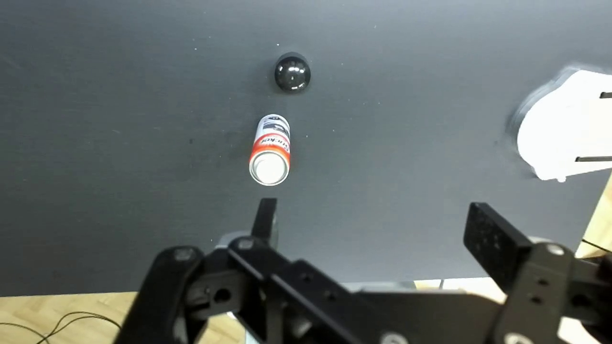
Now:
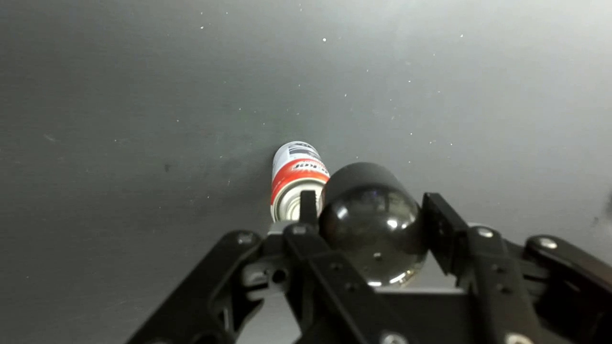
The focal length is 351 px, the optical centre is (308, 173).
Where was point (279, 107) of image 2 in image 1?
[255, 93]
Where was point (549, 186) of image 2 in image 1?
[456, 122]
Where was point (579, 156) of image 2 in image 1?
[477, 99]
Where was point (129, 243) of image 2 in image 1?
[176, 190]
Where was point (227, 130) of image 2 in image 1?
[224, 112]
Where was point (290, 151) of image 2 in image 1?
[264, 125]
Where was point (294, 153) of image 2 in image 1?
[265, 128]
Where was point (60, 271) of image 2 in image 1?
[138, 210]
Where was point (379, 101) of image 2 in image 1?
[323, 79]
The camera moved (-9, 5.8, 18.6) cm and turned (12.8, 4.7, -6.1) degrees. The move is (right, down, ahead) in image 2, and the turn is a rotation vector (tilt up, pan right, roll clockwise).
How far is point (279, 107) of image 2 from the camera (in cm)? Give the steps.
Match in image 1: (255, 93)
Lens distortion: small
Corrected for the turn = (255, 93) rotated by (-12.8, -4.7, 6.1) degrees = (232, 165)
Shift in y = 165 - 107 = 58 px
Pixels from centre = 165 - 173 = -8 px
Depth = (focal length · move down - pixels from centre · move ahead) / shift = (351 · 5.8 - (-8) · 18.6) / 58 = (2035.8 - (-148.8)) / 58 = 2184.6 / 58 = 37.7 cm
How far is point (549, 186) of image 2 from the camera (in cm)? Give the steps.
Match in image 1: (456, 122)
Lens distortion: small
Corrected for the turn = (456, 122) rotated by (-12.8, -4.7, 6.1) degrees = (423, 215)
Shift in x = 423 - 549 = -126 px
Pixels from centre = 423 - 308 = 115 px
Depth = (focal length · move right - pixels from centre · move ahead) / shift = (351 · (-9) - 115 · 18.6) / (-126) = (-3159 - 2139) / (-126) = -5298 / (-126) = 42.0 cm
